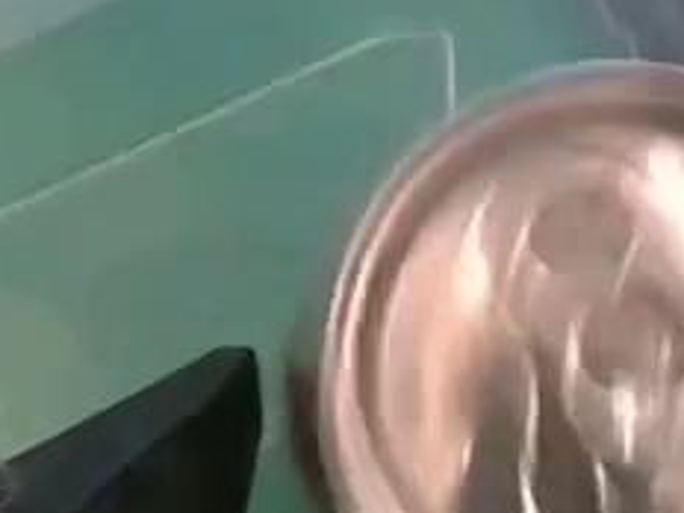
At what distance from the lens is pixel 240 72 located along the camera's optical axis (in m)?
0.23

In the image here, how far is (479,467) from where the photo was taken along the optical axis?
99 mm

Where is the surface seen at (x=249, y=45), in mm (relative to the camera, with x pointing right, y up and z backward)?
(-21, 49, -229)

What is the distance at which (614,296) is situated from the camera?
0.10 m

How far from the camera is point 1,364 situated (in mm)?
215

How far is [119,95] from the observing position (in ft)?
0.74

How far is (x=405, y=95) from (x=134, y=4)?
0.215 ft

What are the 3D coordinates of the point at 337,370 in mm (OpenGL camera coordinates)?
(0, -11, -99)

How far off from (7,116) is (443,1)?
0.10m

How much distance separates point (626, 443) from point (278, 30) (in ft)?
0.52

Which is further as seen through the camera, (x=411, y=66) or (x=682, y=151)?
(x=411, y=66)

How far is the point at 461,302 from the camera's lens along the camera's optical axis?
0.10 metres

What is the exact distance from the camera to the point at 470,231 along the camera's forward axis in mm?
102

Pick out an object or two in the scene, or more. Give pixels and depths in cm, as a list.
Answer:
- can (614, 387): 9.6 cm

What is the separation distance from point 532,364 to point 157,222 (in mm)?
137

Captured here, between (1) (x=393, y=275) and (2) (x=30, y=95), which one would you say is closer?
(1) (x=393, y=275)

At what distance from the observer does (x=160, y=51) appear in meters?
0.23

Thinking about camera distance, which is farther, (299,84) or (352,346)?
(299,84)
